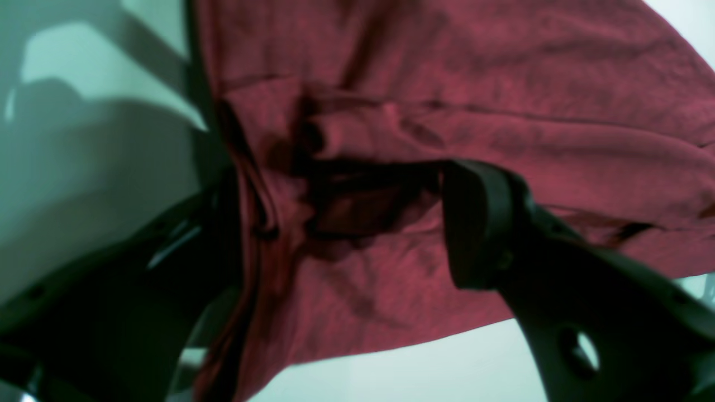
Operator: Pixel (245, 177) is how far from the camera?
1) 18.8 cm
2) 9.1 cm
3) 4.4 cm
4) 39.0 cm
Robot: 2) 9.1 cm
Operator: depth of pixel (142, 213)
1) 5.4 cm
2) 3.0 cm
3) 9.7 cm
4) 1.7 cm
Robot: 3) 9.7 cm
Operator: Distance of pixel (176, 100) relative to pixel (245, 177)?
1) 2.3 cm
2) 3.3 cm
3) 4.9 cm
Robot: 2) 3.3 cm
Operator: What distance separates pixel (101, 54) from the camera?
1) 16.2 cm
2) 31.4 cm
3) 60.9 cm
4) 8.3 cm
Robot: 4) 8.3 cm
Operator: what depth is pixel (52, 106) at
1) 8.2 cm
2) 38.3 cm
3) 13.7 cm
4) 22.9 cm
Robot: 1) 8.2 cm
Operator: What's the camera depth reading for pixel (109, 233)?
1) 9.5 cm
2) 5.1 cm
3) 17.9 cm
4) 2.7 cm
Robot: 1) 9.5 cm
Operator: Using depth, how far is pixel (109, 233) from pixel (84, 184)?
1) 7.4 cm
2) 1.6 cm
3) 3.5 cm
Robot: 2) 1.6 cm
